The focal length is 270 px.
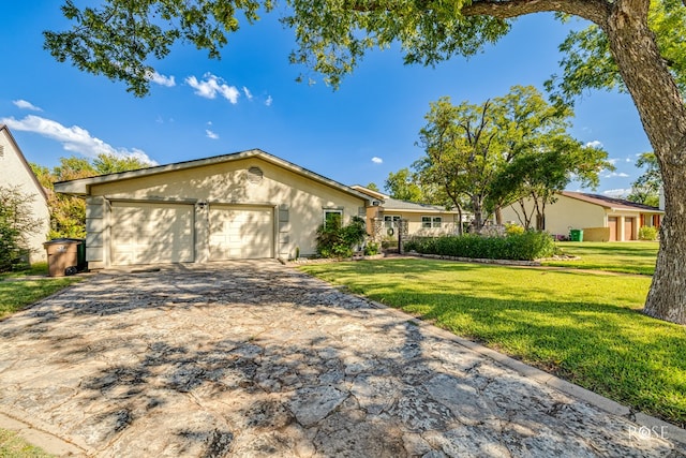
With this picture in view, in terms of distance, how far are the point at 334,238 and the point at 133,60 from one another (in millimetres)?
8340

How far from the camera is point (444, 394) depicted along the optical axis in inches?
87.9

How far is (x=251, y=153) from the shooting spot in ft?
33.7

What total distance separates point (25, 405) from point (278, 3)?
353 inches

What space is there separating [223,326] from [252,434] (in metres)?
2.30

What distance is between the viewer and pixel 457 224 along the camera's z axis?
2505 centimetres

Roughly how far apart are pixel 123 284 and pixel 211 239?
390 cm

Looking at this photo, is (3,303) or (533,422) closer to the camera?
(533,422)

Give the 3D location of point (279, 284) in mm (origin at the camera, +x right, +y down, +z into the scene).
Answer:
(-1537, 1343, 6555)

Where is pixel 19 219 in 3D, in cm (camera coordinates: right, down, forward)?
(-1139, -34, 959)

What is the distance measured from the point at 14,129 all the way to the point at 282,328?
1697 centimetres

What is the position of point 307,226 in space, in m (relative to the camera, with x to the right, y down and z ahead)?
(-1.52, -0.09, 11.53)

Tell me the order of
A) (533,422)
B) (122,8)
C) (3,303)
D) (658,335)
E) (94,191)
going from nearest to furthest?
(533,422) < (658,335) < (3,303) < (122,8) < (94,191)

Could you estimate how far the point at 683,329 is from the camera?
348 centimetres

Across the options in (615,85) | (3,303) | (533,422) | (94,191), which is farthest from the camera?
(615,85)

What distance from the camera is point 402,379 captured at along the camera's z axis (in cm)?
246

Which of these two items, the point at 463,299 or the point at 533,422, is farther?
the point at 463,299

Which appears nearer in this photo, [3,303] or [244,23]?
[3,303]

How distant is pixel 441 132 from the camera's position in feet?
55.1

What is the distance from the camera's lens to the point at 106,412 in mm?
2002

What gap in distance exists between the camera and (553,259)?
1056 centimetres

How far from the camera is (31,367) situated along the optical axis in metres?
2.67

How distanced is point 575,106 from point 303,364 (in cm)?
1464
